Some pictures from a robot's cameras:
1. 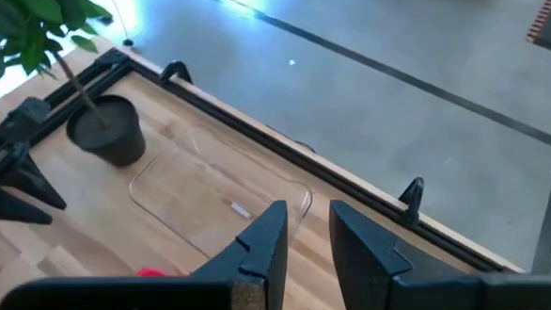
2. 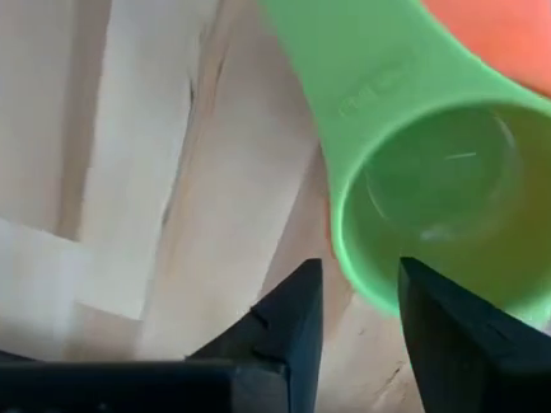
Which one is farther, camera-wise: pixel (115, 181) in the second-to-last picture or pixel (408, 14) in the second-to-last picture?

pixel (408, 14) in the second-to-last picture

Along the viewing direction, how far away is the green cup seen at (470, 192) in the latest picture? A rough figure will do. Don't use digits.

fifteen centimetres

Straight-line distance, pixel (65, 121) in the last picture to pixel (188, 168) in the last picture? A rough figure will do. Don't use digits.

five centimetres

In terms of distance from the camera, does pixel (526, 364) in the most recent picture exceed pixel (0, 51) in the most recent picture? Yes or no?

no

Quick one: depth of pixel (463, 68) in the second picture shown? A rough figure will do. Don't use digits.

nine centimetres

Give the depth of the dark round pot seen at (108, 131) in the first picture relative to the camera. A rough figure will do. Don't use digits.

fifty-six centimetres

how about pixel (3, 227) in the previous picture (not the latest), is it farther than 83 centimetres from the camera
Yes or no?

no

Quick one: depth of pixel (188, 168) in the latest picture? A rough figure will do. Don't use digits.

eighteen centimetres

